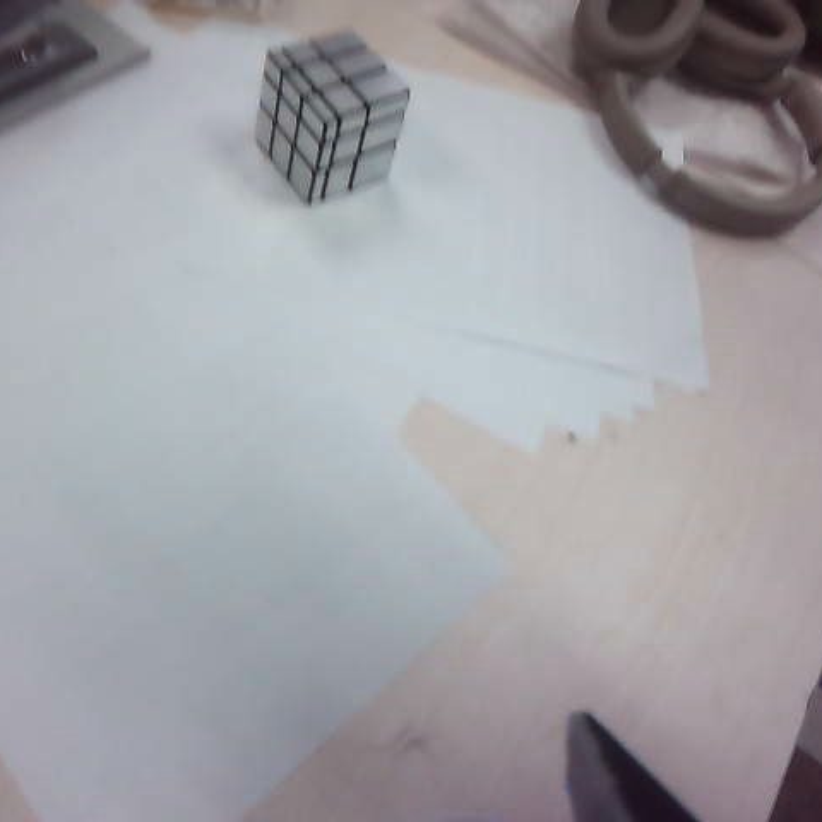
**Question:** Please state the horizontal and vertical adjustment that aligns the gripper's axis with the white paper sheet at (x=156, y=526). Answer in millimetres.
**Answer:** To center the white paper sheet at (x=156, y=526) on the tool axis, the gripper moves 72 millimetres to the left and 126 millimetres down.

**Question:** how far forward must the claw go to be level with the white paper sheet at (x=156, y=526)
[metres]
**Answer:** The white paper sheet at (x=156, y=526): 0.203 metres.

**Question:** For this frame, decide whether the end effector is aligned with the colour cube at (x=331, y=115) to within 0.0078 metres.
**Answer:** no

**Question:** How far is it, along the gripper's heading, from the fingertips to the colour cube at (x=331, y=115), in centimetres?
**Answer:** 35.7 centimetres forward.

